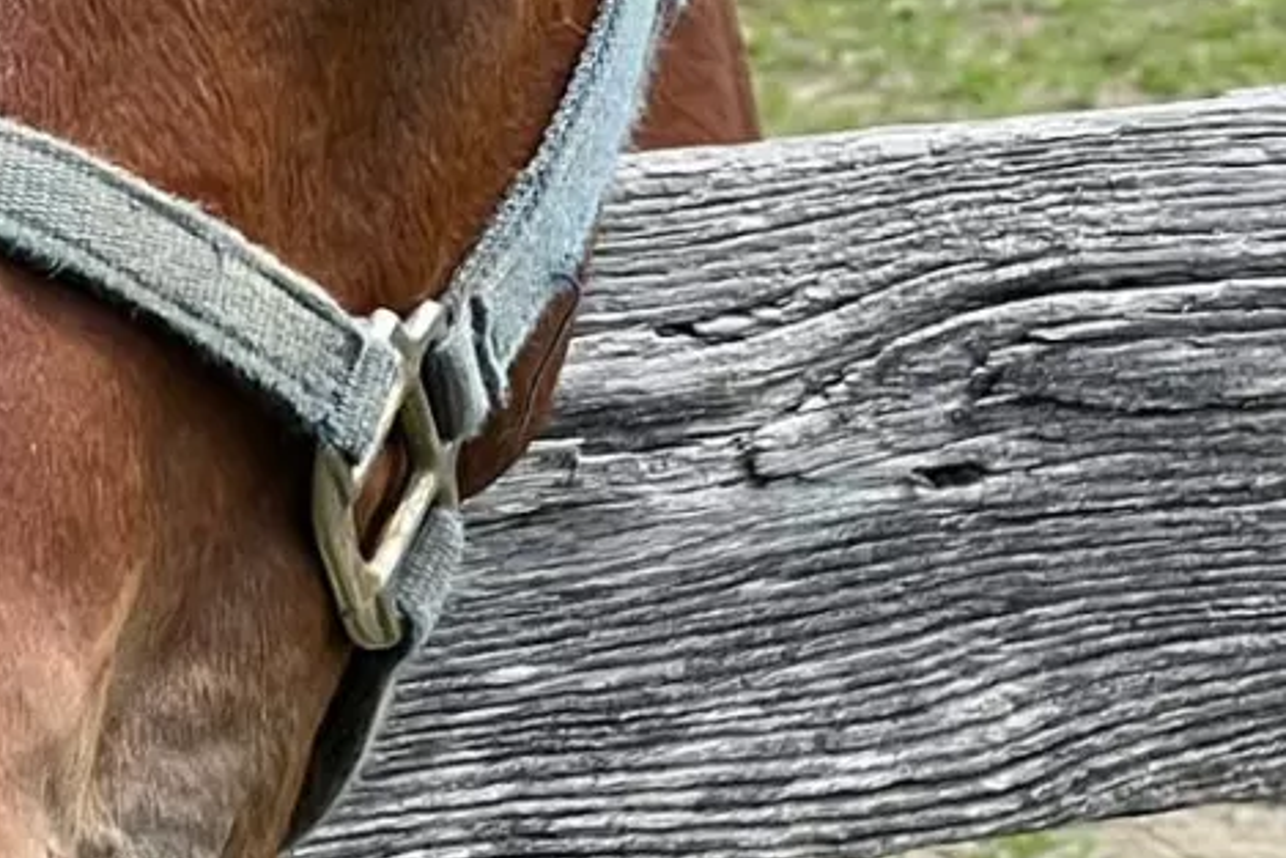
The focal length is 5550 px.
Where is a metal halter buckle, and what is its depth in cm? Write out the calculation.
Position in the image: (407, 511)
Opposite edges: (355, 642), (429, 302)
Size in pixels = √((429 − 355)² + (642 − 302)²) = 348 px
Actual size ≈ 6.3 cm
Depth = focal length × actual size / size in pixels = 5550 × 6.3 / 348 = 100.5 cm
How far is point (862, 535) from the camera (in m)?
1.135
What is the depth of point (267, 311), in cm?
96.5
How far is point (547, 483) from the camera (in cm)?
112.8
